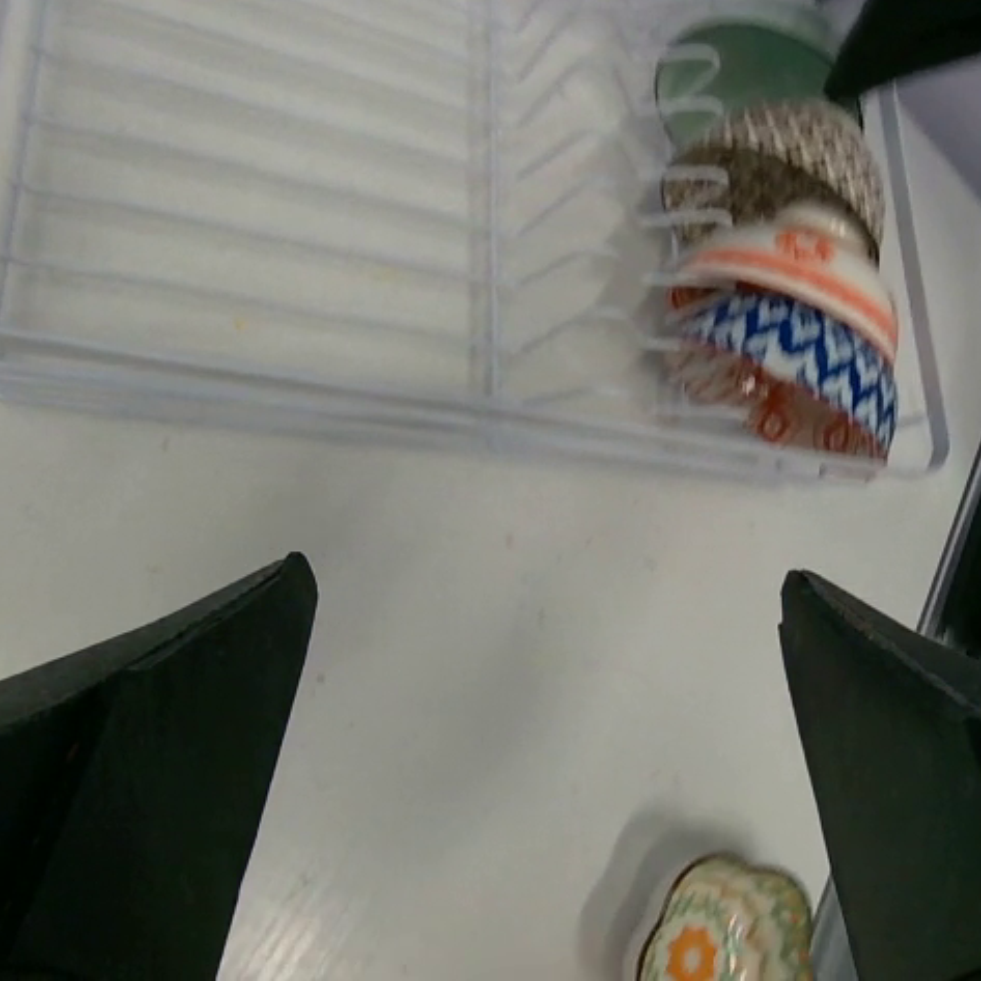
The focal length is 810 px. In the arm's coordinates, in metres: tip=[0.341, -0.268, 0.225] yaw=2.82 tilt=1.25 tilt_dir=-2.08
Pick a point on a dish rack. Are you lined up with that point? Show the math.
Dish rack: pixel (339, 212)
Where the gripper would land if lowered straight down: (317, 675)
Gap right in the image ≈ -0.015 m (measured parallel to the ground, though from here the point appears right of the landing spot)
Gap up in the image ≈ 0.209 m
Image right, in the arm's axes = (cos(yaw), sin(yaw)) = (cos(2.82), sin(2.82)) = (-0.949, 0.316)
Image up, in the arm's axes = (-sin(yaw), cos(yaw)) = (-0.316, -0.949)
Move = gap right · image right + gap up · image up = -0.015 · (-0.949, 0.316) + 0.209 · (-0.316, -0.949) = (-0.052, -0.203) m
Goal = tip + move = (0.341, -0.268) + (-0.052, -0.203) = (0.289, -0.471) m
Distance to move = √((-0.052)² + (-0.203)²) = 0.210 m
Lined up (within 0.02 m)? 0.210 ≥ 0.02, so no
